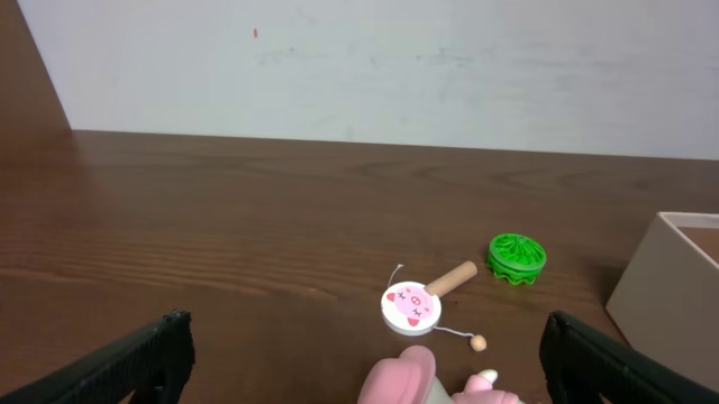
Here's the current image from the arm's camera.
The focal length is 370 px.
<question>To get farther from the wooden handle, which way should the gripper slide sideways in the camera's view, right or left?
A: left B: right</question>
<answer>A</answer>
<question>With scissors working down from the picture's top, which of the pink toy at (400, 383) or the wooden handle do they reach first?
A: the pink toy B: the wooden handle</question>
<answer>B</answer>
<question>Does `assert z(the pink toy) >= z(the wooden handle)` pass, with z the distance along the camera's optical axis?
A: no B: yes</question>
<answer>A</answer>
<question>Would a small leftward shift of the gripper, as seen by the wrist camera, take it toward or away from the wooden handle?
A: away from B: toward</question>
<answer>A</answer>
